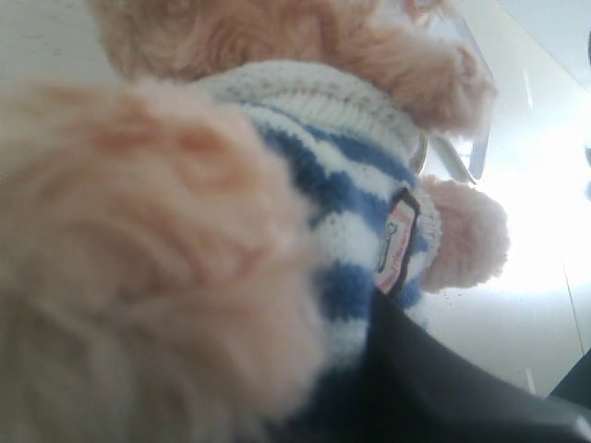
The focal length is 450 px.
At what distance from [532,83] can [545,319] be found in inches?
22.29

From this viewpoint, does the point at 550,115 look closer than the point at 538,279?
No

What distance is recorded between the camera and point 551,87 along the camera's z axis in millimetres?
1167

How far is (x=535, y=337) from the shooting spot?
65.1cm

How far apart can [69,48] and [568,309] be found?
858mm

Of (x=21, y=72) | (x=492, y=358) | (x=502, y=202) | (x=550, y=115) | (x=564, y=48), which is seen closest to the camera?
(x=21, y=72)

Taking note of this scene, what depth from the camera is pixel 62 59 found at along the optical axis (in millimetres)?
241

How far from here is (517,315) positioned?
62.6 cm

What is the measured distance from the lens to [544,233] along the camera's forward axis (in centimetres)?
80.4

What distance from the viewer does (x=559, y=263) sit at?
824mm

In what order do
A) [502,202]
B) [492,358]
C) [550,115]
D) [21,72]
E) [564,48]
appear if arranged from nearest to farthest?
[21,72] < [492,358] < [502,202] < [550,115] < [564,48]

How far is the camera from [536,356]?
638 millimetres

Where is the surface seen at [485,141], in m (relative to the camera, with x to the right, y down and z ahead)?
(0.292, -0.091, 0.698)

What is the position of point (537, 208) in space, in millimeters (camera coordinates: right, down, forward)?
(434, 13, 816)

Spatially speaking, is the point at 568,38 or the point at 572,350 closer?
the point at 572,350

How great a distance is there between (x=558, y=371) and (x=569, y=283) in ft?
0.700

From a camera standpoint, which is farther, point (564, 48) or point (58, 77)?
point (564, 48)

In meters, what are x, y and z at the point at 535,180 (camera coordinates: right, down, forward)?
(0.447, -0.038, 0.849)

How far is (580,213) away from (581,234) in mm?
69

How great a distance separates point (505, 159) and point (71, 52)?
0.690 meters

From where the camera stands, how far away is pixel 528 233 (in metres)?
0.747

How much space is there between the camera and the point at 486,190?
65.5cm

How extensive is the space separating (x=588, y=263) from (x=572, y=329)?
260mm
